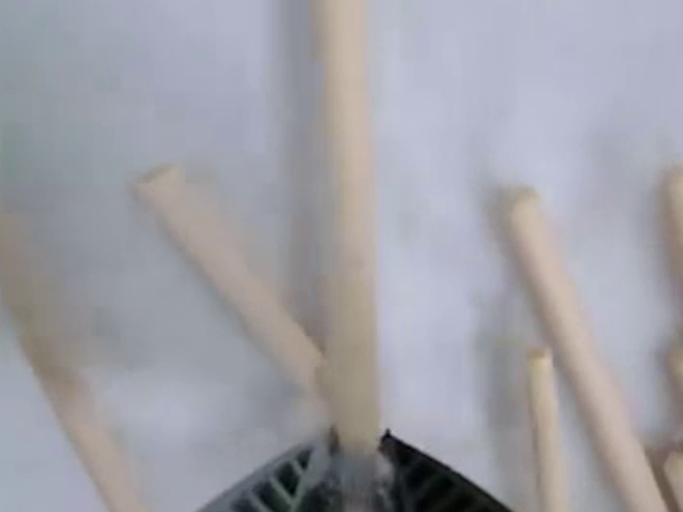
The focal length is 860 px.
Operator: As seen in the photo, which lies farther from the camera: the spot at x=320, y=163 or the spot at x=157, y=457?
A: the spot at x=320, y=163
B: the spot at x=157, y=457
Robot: B
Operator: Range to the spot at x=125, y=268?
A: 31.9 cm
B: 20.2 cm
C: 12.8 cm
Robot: C
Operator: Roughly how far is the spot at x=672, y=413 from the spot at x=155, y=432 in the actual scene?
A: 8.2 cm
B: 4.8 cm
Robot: A
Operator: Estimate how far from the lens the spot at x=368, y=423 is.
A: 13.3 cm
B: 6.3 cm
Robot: A
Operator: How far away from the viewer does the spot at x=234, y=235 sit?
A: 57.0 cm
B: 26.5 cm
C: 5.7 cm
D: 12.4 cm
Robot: D
